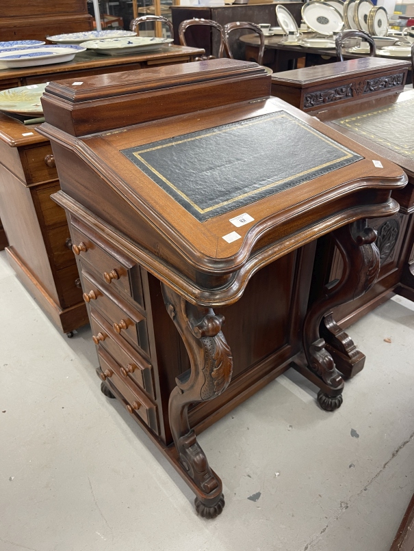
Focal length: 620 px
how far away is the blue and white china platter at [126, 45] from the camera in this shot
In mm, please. 2836 millimeters
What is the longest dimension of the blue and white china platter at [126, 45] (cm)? 42.0 centimeters
